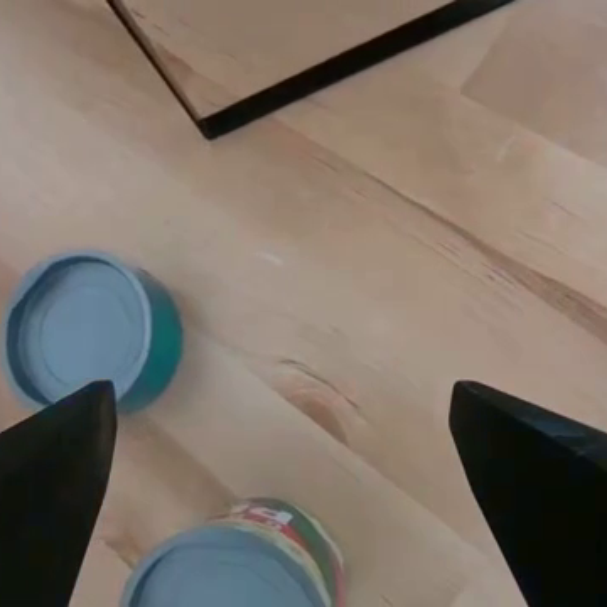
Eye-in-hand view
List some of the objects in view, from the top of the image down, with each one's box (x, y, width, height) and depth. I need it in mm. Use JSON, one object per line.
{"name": "teal round container", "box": [0, 251, 182, 162], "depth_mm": 213}
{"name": "can with blue lid", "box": [121, 497, 223, 110], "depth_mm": 155}

